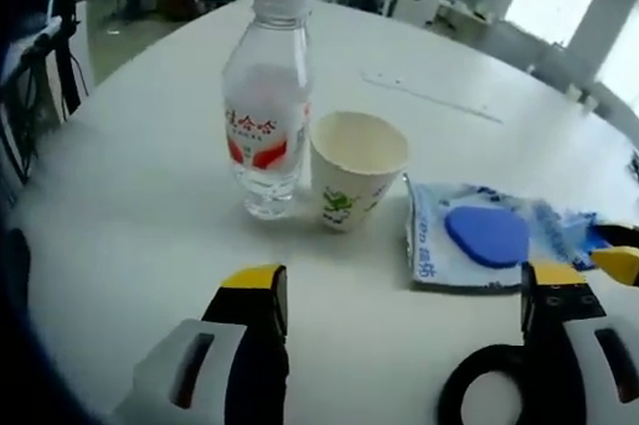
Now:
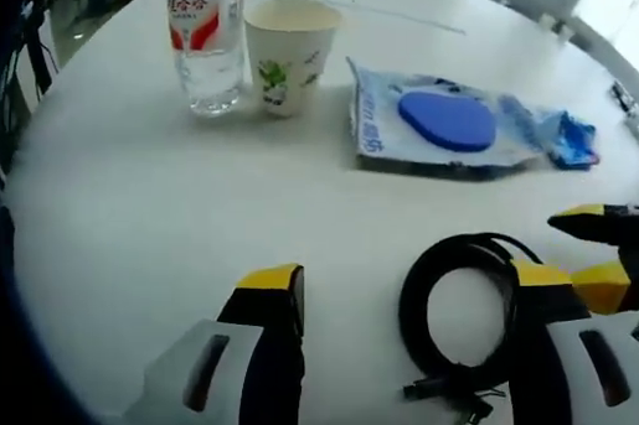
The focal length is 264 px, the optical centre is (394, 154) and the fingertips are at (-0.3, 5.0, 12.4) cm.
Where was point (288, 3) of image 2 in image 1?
[350, 119]
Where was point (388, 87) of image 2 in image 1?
[439, 202]
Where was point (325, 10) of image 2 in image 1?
[392, 134]
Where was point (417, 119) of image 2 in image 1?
[463, 237]
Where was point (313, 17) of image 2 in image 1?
[377, 140]
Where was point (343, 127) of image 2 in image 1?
[398, 247]
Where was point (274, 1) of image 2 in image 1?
[336, 116]
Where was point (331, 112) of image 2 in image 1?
[387, 228]
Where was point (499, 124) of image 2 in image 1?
[531, 233]
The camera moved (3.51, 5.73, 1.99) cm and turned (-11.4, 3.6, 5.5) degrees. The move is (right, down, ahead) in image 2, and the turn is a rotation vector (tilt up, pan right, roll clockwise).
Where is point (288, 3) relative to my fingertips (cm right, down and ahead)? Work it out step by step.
Same point in image 1: (350, 119)
Lens distortion: too large to triangulate
Depth ~ 17.4 cm
Right of the camera ~ -8.6 cm
Down from the camera ~ -12.2 cm
Offset = (right, down, depth) - fingertips = (-8.6, -12.2, 17.4) - (-0.3, 5.0, 12.4) = (-8.3, -17.2, 5.0) cm
Between the fingers? no
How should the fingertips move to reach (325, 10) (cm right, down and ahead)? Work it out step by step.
Same point in image 1: (392, 134)
Lens distortion: too large to triangulate
Depth ~ 17.9 cm
Right of the camera ~ -5.4 cm
Down from the camera ~ -11.3 cm
Offset = (right, down, depth) - fingertips = (-5.4, -11.3, 17.9) - (-0.3, 5.0, 12.4) = (-5.1, -16.3, 5.5) cm
Between the fingers? no
